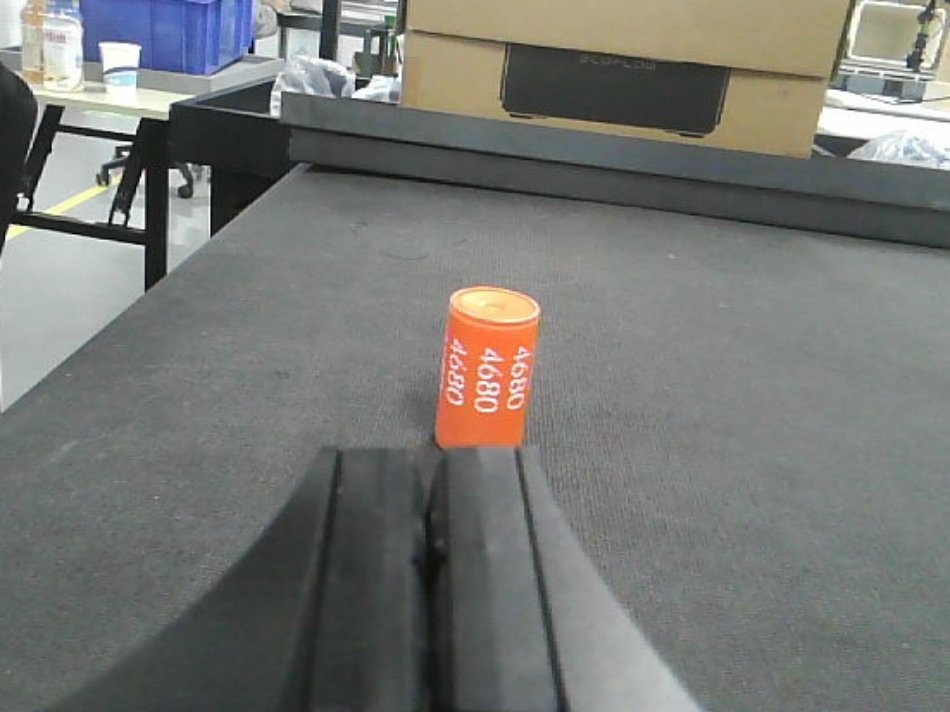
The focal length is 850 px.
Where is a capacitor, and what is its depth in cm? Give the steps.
Pixel: (485, 369)
Edge pixels: (443, 364), (532, 373)
Size in the image = sqrt((532 - 443)**2 + (373 - 364)**2) = 89 px
Real size ~ 4.4 cm
Distance = focal length * real size / size in the image = 850 * 4.4 / 89 = 42.0 cm
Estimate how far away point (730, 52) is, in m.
0.909
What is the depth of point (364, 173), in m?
0.991
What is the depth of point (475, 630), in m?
0.078
